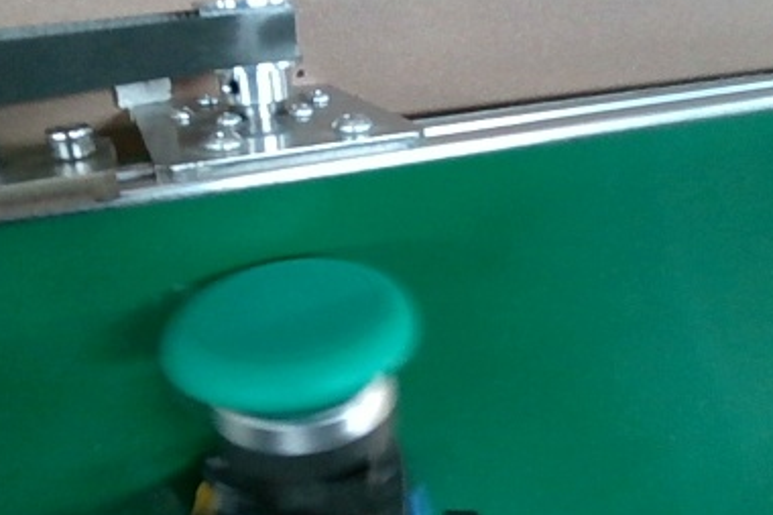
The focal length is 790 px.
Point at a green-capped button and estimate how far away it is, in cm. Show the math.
Pixel: (291, 334)
Edges: (162, 363), (415, 312)
Size in the image = √((415 − 162)² + (363 − 312)²) = 258 px
Actual size ≈ 4.4 cm
Distance = focal length × actual size ÷ size in the image = 790 × 4.4 ÷ 258 = 13.5 cm
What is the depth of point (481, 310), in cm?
16.2
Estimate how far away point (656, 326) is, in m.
0.181
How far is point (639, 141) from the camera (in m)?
0.163
